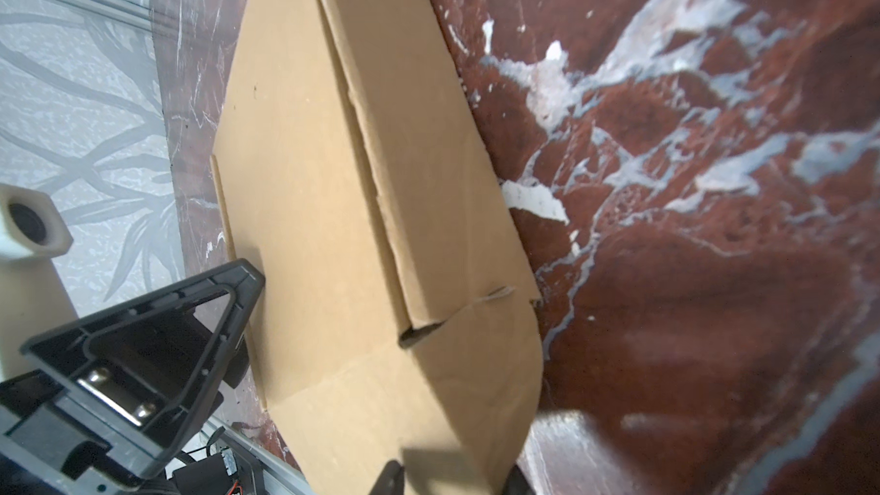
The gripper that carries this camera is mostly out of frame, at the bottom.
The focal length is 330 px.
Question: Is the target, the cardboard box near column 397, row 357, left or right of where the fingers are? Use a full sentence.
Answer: The cardboard box lies to the gripper's left.

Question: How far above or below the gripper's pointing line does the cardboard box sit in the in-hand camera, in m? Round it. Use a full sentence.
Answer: On the wrist cam picture, the cardboard box is away from where the fingers aim, vertically, by 0.04 meters up.

